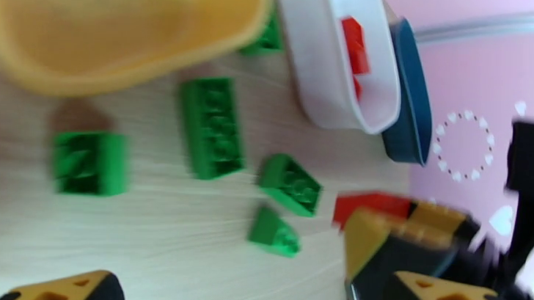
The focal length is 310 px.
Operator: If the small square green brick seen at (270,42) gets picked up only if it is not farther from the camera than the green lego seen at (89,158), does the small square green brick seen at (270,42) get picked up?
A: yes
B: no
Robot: B
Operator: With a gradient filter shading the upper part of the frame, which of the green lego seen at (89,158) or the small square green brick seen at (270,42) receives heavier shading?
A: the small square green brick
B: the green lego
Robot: A
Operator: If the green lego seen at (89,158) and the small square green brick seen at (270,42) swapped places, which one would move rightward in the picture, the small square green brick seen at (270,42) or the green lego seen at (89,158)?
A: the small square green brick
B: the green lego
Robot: B
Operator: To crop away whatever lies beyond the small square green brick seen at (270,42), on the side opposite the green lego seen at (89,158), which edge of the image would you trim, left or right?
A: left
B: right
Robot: B
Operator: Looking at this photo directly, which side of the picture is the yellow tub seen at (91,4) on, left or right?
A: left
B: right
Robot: A
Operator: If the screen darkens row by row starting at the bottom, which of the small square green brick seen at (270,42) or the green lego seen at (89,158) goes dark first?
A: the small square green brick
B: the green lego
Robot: B
